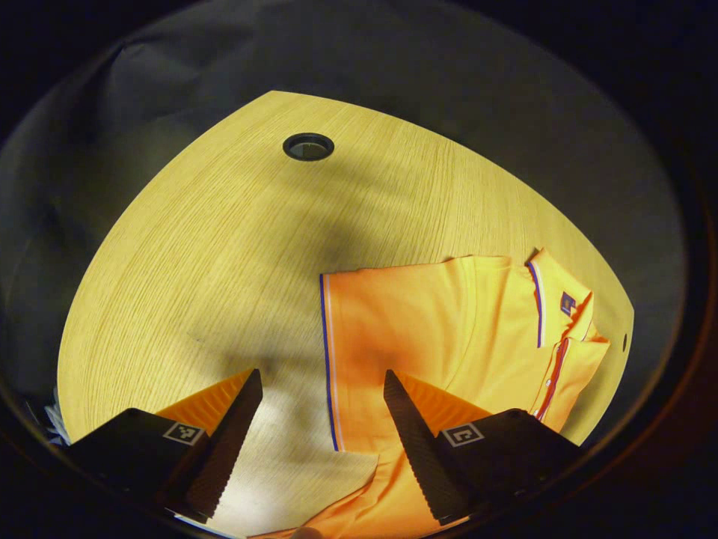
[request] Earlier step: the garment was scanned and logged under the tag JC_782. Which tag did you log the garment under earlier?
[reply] Tag JC_782
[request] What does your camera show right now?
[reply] An orange polo shirt with striped trim lies on a light wooden table, with my two gripper fingers reaching in from the bottom of the view.
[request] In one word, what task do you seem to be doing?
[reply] Folding
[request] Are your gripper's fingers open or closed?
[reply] They are open, with a gap between them.
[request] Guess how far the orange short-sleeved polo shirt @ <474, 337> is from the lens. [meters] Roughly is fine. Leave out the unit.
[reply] 0.18
